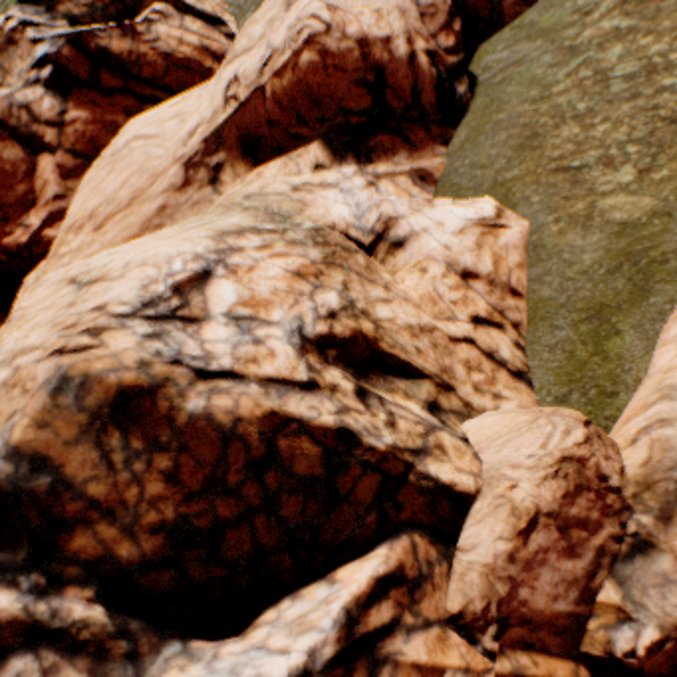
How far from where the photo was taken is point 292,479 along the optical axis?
25.2 feet

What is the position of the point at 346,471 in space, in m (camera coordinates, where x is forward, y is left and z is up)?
(7.76, -0.09, -1.70)

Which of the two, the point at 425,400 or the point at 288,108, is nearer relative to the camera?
the point at 425,400

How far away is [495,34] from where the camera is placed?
803 inches

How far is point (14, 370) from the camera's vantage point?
8.81 m

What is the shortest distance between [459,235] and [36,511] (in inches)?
407

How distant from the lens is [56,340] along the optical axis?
336 inches

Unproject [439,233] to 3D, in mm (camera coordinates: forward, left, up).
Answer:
(14449, -2137, 2105)

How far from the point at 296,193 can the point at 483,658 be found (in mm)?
11351

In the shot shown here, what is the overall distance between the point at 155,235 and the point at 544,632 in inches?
384

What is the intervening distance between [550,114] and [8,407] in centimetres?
1421

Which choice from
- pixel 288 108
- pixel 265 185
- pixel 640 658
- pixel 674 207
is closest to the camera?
pixel 640 658

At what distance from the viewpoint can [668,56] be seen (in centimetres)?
1646

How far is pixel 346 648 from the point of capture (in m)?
6.64

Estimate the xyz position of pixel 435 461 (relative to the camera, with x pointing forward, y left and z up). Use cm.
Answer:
(838, -128, -169)

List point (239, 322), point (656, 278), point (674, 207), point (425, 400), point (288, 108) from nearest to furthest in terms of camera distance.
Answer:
point (239, 322) < point (425, 400) < point (656, 278) < point (674, 207) < point (288, 108)

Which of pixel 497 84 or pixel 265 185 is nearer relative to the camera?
pixel 265 185

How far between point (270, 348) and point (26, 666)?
4.84 metres

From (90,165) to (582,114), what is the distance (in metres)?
16.3

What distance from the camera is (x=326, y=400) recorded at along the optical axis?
8.32 meters

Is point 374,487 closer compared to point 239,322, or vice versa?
point 374,487

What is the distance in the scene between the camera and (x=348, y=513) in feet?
25.3

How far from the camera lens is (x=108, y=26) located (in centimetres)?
2547
